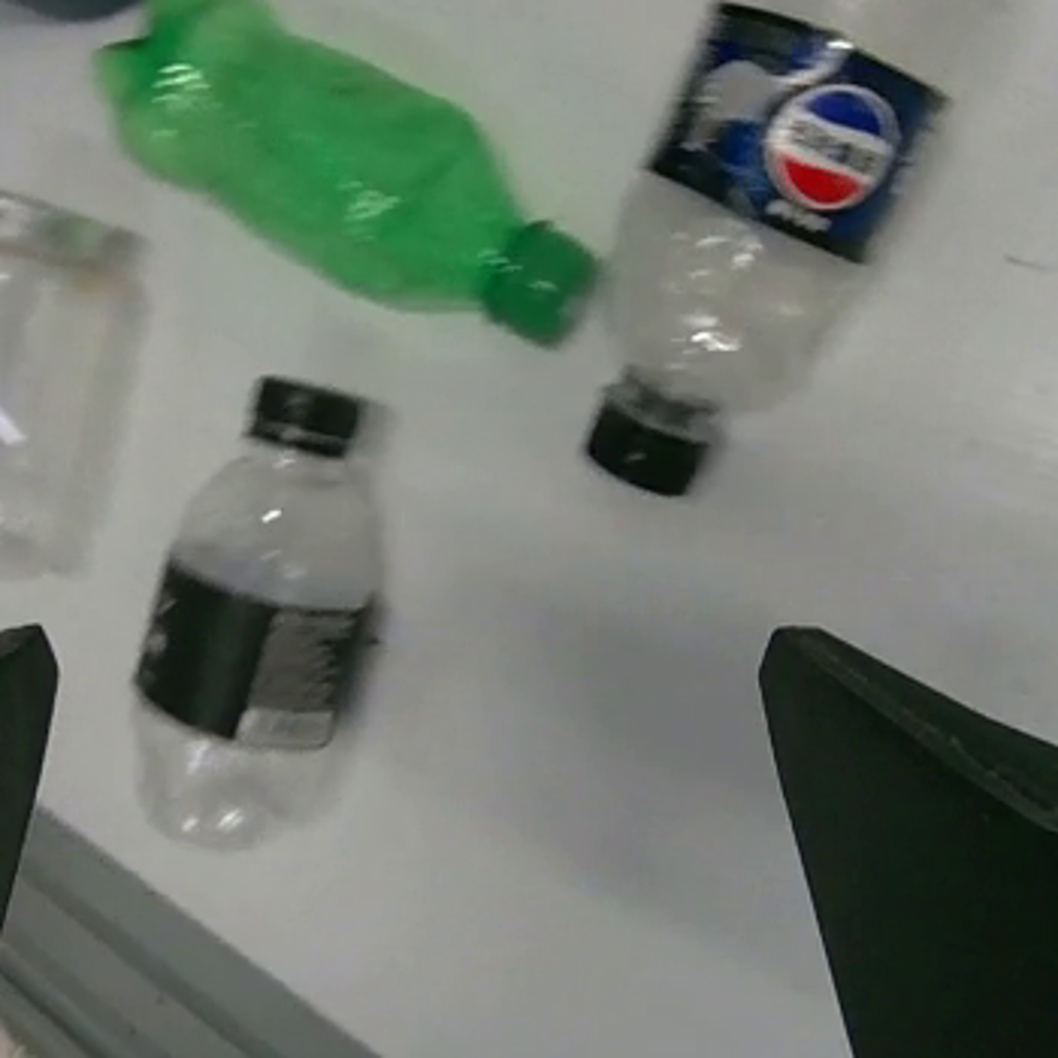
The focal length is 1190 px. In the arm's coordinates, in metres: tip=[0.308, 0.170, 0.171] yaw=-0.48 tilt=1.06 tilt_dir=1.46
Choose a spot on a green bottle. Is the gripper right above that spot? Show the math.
Green bottle: at (349, 164)
Where the gripper would land: (796, 626)
Gap right in the image: about -0.104 m
Gap up in the image: about 0.128 m
Image right, in the arm's axes = (cos(yaw), sin(yaw)) = (cos(-0.48), sin(-0.48)) = (0.887, -0.462)
Image up, in the arm's axes = (-sin(yaw), cos(yaw)) = (0.462, 0.887)
Move = gap right * image right + gap up * image up = -0.104 * (0.887, -0.462) + 0.128 * (0.462, 0.887) = (-0.033, 0.162) m
New position = tip + move = (0.308, 0.170) + (-0.033, 0.162) = (0.275, 0.332) m
Length of the move = sqrt((-0.033)^2 + 0.162^2) = 0.165 m
Lined up (within 0.02 m)? 0.165 >= 0.02, so no
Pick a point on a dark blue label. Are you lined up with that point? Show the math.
Dark blue label: at (790, 128)
Where the gripper would land: (796, 626)
Gap right in the image: about 0.018 m
Gap up in the image: about 0.108 m
Image right, in the arm's axes = (cos(yaw), sin(yaw)) = (cos(-0.48), sin(-0.48)) = (0.887, -0.462)
Image up, in the arm's axes = (-sin(yaw), cos(yaw)) = (0.462, 0.887)
Move = gap right * image right + gap up * image up = 0.018 * (0.887, -0.462) + 0.108 * (0.462, 0.887) = (0.066, 0.087) m
New position = tip + move = (0.308, 0.170) + (0.066, 0.087) = (0.374, 0.257) m
Length of the move = sqrt(0.066^2 + 0.087^2) = 0.109 m
Lined up (within 0.02 m)? 0.109 >= 0.02, so no
